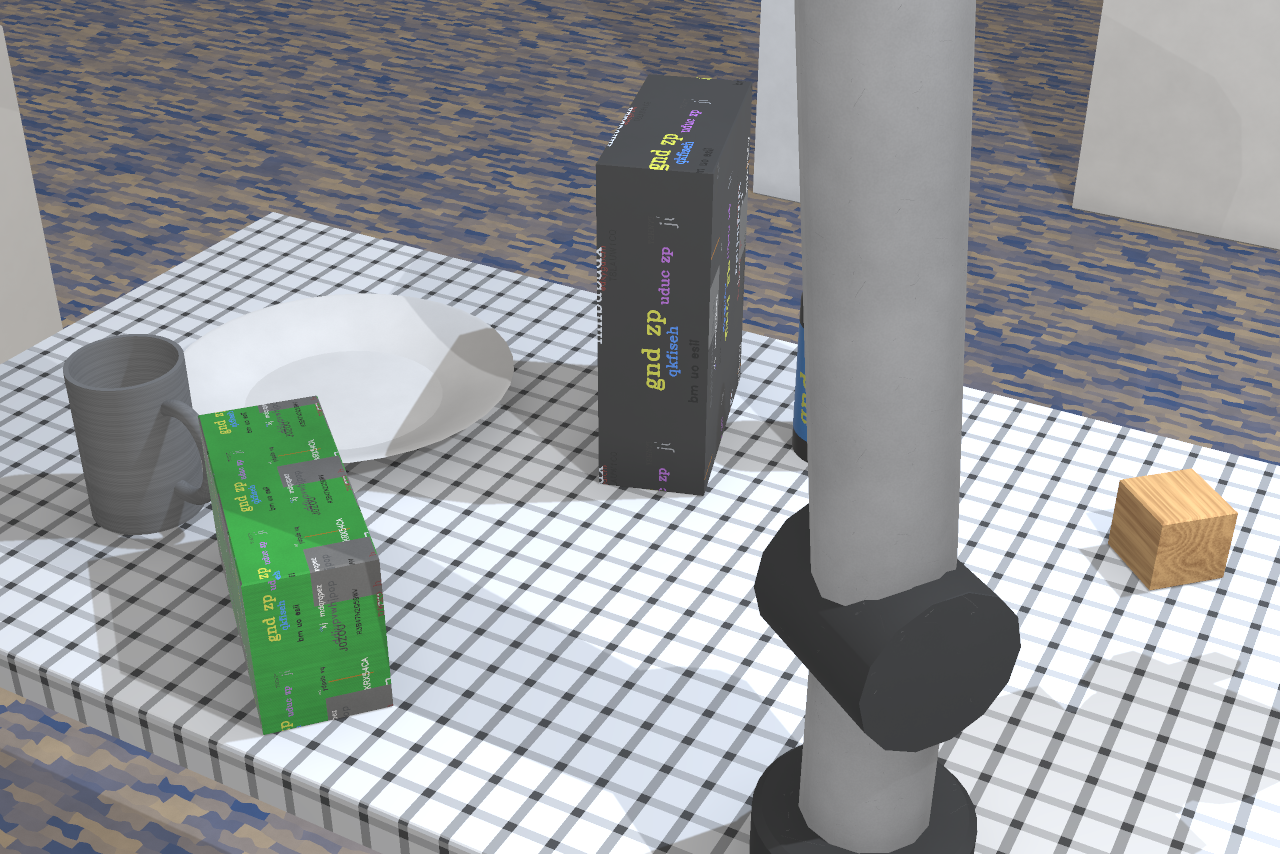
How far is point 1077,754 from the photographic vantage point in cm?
82.1

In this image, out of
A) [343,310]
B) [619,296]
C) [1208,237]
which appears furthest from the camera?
[1208,237]

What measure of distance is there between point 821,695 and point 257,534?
0.980 ft

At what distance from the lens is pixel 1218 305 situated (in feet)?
9.023

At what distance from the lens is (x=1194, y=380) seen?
2.536 m

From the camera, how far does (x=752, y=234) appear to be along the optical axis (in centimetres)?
298.0

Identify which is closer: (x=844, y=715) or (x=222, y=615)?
(x=844, y=715)

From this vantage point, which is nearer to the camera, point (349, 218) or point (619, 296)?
point (619, 296)

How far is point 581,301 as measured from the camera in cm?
123.8

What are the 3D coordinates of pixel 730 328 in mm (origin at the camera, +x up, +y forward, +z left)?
(63, 1054, -58)

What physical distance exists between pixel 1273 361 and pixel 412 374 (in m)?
1.852

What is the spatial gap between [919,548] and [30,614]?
1.730ft

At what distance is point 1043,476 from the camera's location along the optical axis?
3.399ft

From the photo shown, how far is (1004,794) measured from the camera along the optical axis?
797 mm

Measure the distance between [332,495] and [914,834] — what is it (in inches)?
13.20

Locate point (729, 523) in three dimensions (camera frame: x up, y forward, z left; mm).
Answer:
(-58, 991, -54)

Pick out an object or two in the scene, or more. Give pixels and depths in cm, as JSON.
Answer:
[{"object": "box", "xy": [671, 280], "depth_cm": 94.3}, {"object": "mug", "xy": [137, 433], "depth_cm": 94.3}]

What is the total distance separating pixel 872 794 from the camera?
0.699 meters
